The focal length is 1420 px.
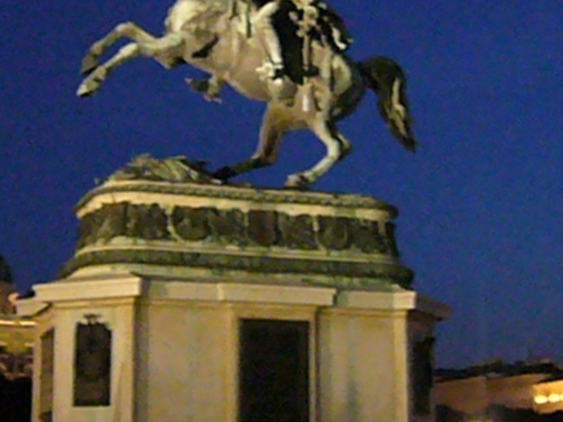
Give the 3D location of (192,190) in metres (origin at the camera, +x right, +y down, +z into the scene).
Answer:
(-1.36, -0.30, 21.50)

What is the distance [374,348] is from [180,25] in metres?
5.84

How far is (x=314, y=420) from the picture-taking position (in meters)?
21.0

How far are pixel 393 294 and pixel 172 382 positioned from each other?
3.76 meters

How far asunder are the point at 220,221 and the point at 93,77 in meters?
2.97

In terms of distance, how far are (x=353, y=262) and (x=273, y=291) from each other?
1.82m

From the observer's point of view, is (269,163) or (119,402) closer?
(119,402)

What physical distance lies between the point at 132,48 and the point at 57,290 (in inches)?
157

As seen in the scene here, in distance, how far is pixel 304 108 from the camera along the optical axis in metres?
23.1

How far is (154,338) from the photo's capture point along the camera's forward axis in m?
20.5

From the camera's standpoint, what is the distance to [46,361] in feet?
71.8

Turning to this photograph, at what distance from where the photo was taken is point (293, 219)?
22106mm

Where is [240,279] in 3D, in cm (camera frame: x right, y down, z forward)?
(-61, 102, 2116)

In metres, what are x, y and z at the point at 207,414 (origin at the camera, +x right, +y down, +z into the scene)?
(-1.08, 2.95, 20.52)

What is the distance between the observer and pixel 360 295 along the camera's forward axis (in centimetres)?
2158

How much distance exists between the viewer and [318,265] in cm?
2185

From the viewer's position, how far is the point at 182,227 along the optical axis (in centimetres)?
2125

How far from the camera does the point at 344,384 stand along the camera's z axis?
21.4 meters

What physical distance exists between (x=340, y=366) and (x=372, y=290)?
52.3 inches
